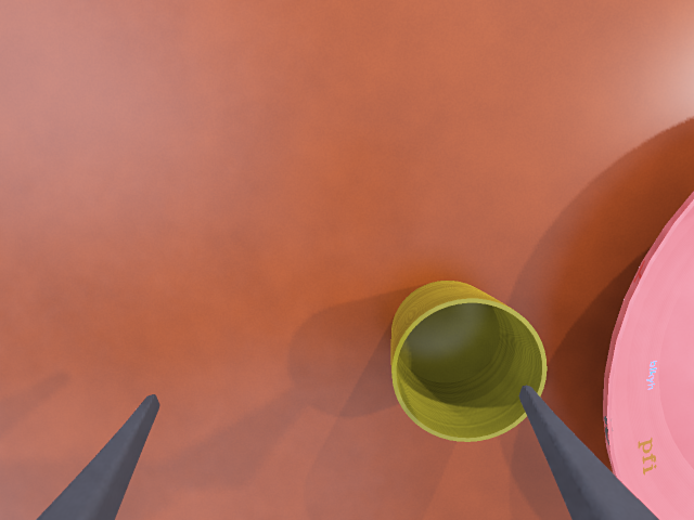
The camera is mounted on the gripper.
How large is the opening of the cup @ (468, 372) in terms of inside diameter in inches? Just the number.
2.0

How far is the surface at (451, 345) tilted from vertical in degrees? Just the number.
90

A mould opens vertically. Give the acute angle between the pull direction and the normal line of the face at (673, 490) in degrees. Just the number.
24

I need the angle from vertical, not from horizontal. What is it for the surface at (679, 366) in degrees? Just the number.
90

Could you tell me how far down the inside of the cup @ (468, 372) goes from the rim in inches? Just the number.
1.5

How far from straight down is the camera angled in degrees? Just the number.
10

